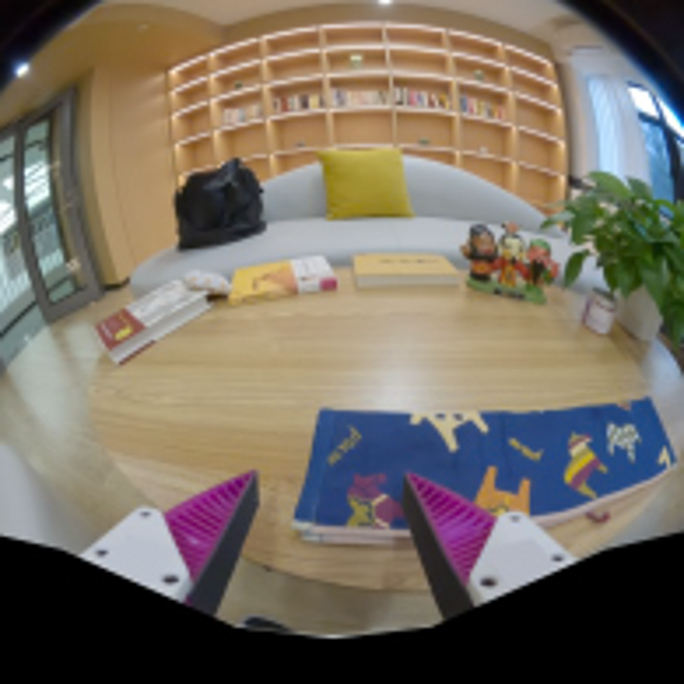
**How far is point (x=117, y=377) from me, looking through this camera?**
379 millimeters

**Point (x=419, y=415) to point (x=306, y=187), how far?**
1378 millimeters

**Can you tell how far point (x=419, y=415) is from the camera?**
289 millimeters

